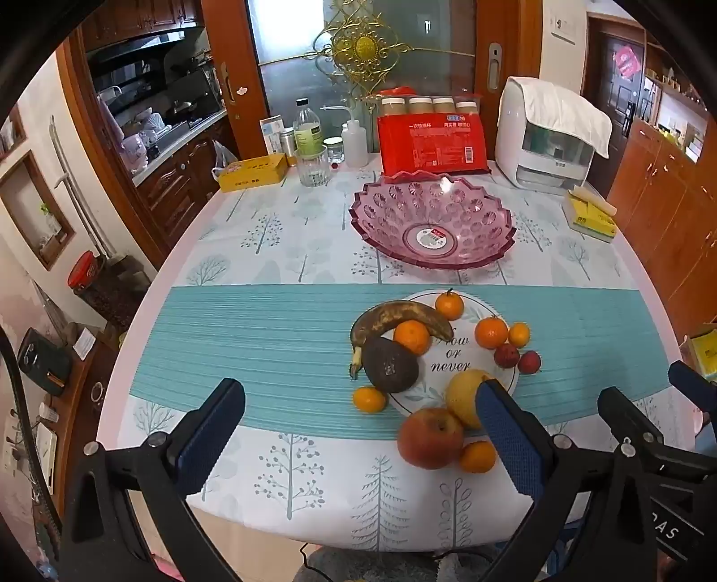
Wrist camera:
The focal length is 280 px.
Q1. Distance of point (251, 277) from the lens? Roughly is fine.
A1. Approximately 0.45 meters

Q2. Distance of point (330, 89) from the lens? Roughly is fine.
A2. Approximately 0.61 meters

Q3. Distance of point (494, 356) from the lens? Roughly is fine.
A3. Approximately 0.33 meters

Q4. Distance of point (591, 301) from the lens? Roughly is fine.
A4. Approximately 0.37 meters

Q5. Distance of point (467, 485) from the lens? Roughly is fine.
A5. Approximately 0.24 meters

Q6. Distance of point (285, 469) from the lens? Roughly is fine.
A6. Approximately 0.27 meters

